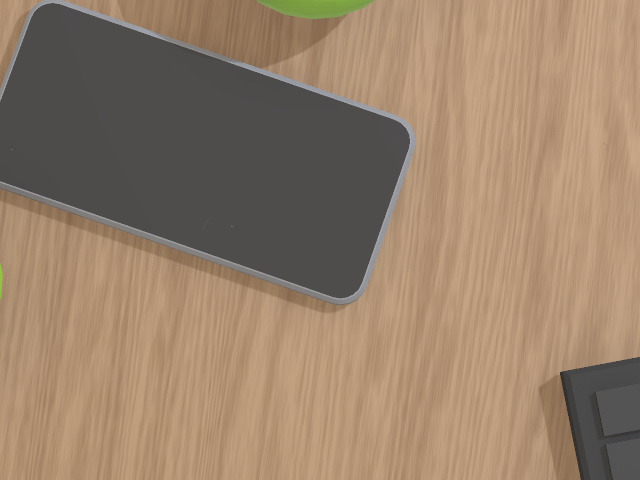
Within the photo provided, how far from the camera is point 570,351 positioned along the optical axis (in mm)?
805

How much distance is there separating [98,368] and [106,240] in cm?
4.7

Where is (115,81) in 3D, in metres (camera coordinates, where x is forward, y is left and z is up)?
(0.807, 0.075, 0.058)

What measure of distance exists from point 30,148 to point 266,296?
10.2 cm

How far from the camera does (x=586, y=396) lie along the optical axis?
2.590 ft

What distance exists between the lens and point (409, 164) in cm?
81.2

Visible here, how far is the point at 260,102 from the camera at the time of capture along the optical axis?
0.806m

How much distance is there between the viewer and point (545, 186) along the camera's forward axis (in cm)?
81.1

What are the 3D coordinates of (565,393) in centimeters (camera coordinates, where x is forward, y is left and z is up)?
(79.6, -8.9, -5.6)

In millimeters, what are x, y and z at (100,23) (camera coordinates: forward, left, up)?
(809, 81, 80)

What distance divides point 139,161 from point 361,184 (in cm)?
8.1

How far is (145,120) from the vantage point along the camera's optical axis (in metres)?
0.805

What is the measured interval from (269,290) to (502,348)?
8.8cm

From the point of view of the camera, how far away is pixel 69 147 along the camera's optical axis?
804mm

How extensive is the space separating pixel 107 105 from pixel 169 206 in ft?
0.143

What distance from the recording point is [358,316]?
0.806 meters

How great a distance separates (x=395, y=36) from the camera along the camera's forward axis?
2.680ft
